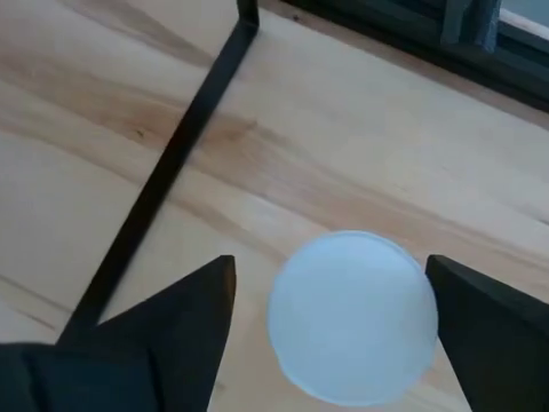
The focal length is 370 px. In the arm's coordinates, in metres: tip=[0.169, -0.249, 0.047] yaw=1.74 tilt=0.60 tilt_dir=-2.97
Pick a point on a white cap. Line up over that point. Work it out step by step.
White cap: pixel (352, 310)
Spot straight below the gripper: (333, 271)
Error right in the picture ≈ 0.005 m
Error up in the picture ≈ -0.011 m
Picture right, in the arm's axes = (cos(yaw), sin(yaw)) = (cos(1.74), sin(1.74)) = (-0.168, 0.986)
Picture up, in the arm's axes = (-sin(yaw), cos(yaw)) = (-0.986, -0.168)
Move = error right × picture right + error up × picture up = 0.005 × (-0.168, 0.986) + (-0.011) × (-0.986, -0.168) = (0.010, 0.007) m
New position = tip + move = (0.169, -0.249) + (0.010, 0.007) = (0.179, -0.242) m
Distance to move = √(0.010² + 0.007²) = 0.012 m
Lined up before moving (within 0.02 m)? 0.012 < 0.02, so yes
